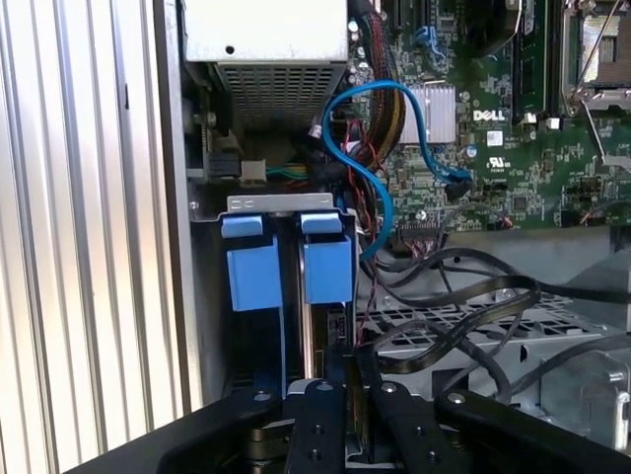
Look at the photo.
Quick one: point (615, 260) nearer the lens than point (574, 142)? Reply YES or NO.

YES

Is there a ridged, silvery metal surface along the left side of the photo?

Yes, a ridged, silvery metal surface runs along the left side.

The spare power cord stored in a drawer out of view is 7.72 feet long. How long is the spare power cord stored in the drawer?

The spare power cord is 7.72 feet long.

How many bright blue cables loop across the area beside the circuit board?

One

What distance is point (378, 256) from the camera at in inches? Tell me briefly.

About 12.3 in.

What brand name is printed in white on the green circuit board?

Dell

From the camera's point of view, is the spot located at (317, 326) more than 10 in away? Reply YES or NO.

NO

If I'm looking through this camera, how far away is point (499, 387) in inches? Answer in a sentence.

Point (499, 387) sits about 9.3 in away.

